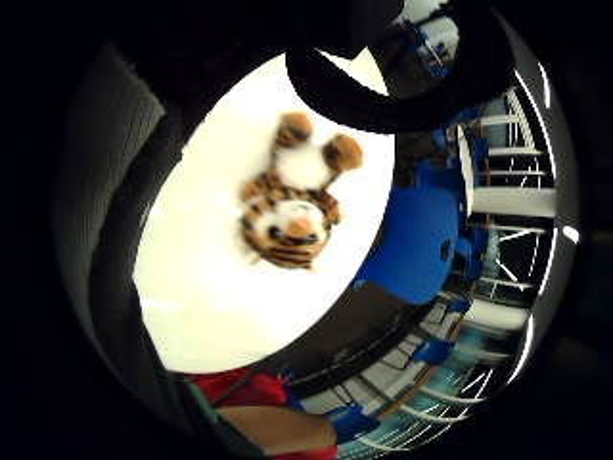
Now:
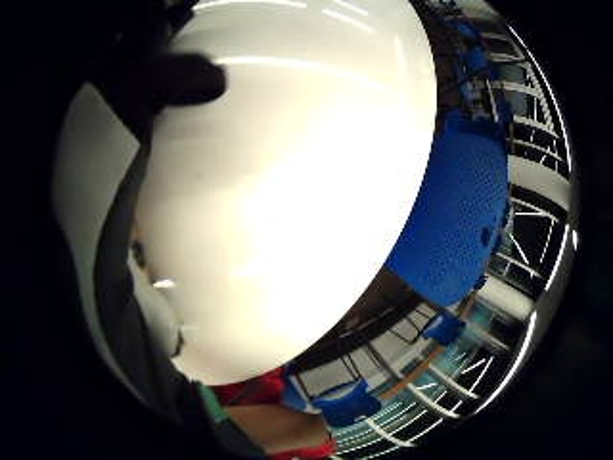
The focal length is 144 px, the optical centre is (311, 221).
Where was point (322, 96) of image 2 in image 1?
[351, 208]
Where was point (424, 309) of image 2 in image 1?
[411, 338]
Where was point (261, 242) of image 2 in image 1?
[338, 239]
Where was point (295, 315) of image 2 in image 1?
[339, 267]
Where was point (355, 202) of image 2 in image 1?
[356, 232]
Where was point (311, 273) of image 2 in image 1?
[345, 251]
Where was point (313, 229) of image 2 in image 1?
[347, 238]
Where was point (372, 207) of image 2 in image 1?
[360, 234]
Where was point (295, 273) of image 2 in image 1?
[342, 250]
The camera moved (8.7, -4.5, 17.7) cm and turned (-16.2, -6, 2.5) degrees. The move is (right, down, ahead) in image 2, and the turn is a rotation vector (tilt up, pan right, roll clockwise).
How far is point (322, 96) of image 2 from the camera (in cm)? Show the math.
Same point in image 1: (351, 208)
Lens distortion: too large to triangulate
Depth: about 4.2 cm
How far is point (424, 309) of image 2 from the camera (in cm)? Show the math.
Same point in image 1: (411, 338)
Lens distortion: too large to triangulate
Depth: about 170.9 cm
